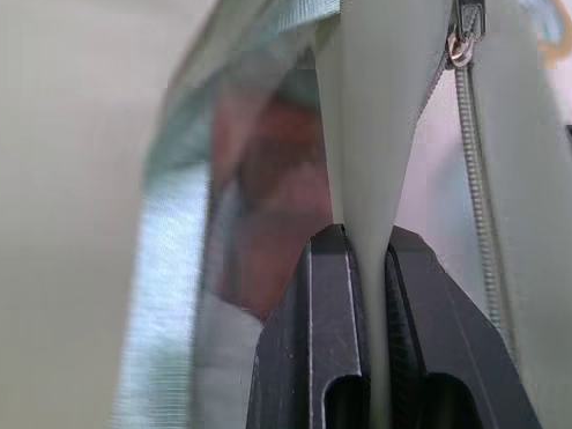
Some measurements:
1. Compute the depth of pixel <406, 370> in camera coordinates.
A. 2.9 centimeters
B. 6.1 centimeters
B. 6.1 centimeters
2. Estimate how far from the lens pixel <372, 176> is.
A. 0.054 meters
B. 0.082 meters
B. 0.082 meters
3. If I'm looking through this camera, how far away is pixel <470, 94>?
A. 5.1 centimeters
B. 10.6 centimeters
B. 10.6 centimeters
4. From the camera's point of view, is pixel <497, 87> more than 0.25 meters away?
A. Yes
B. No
B. No
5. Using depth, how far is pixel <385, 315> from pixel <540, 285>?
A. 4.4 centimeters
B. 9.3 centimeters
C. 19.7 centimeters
A. 4.4 centimeters
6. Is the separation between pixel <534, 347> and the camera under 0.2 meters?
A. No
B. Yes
B. Yes
